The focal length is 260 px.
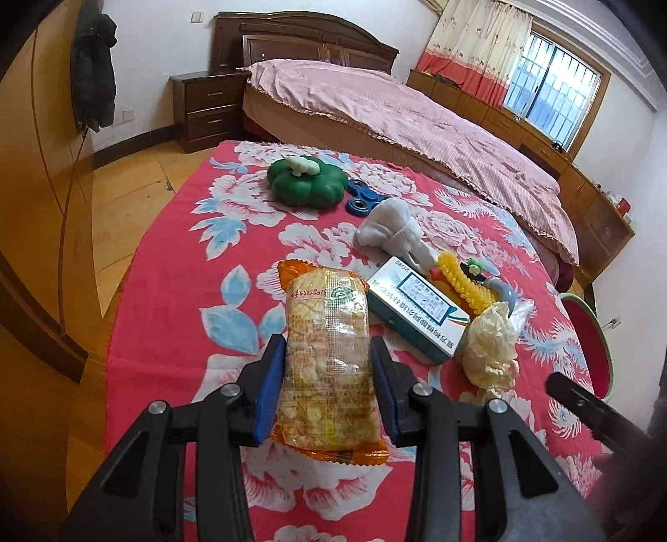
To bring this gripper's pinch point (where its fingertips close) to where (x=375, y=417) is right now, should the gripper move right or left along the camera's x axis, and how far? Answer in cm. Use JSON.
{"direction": "right", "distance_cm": 2.0}

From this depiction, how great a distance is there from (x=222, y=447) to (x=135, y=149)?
202.2 centimetres

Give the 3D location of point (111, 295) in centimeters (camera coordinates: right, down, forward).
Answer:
(-79.2, 7.0, 67.1)

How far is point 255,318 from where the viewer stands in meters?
0.178

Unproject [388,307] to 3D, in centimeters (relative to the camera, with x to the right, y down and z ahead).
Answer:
(4.3, 2.4, 18.6)

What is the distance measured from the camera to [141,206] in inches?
37.83

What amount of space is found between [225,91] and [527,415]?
1.810 metres

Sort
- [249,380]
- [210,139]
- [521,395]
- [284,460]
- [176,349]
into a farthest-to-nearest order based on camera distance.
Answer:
[210,139]
[521,395]
[176,349]
[284,460]
[249,380]

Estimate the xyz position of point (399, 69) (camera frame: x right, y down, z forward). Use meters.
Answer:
(0.866, -2.585, 2.358)

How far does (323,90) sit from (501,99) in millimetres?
2661

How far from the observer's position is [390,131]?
85.8 centimetres

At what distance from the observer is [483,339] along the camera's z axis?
0.159 metres

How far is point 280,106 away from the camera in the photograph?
1109 millimetres

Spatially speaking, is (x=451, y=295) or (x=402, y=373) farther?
(x=451, y=295)

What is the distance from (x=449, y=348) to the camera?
0.566 ft

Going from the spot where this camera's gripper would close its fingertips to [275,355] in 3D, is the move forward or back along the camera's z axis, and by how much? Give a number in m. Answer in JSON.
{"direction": "back", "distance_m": 0.030}

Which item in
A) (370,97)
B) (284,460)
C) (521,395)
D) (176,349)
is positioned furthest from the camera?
(370,97)

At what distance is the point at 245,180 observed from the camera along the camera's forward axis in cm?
28.4

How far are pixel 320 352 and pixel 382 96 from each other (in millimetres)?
1784

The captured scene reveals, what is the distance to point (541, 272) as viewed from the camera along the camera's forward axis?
12.69 inches

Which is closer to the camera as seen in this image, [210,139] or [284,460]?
[284,460]

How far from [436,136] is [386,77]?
5.519ft

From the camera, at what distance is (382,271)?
0.673 ft

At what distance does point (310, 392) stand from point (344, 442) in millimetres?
27

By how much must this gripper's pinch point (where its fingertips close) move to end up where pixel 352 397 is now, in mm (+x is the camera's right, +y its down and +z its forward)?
(10, 17, -29)

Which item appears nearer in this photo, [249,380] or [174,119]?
[249,380]

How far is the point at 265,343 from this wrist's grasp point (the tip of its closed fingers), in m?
0.059
